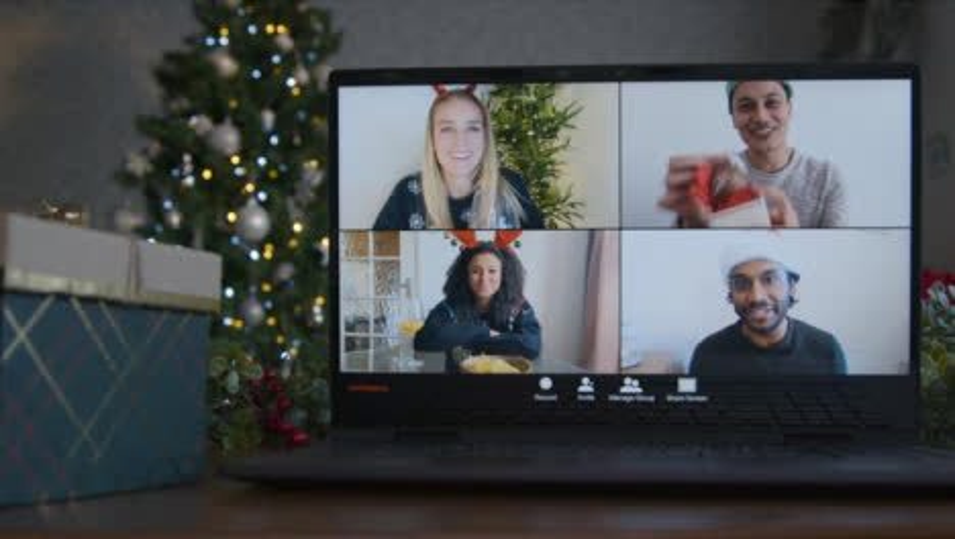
What distance separates the laptop screen from the camera? Round it. -> About 35 in.
How much distance separates the camera from pixel [674, 231]? Round it. -> About 35 in.
For pixel [176, 429] and pixel [766, 358], whose distance to the camera is larger? -> Pixel [766, 358].
Pixel [674, 231] and pixel [176, 429]: distance? Round it. -> About 13 in.
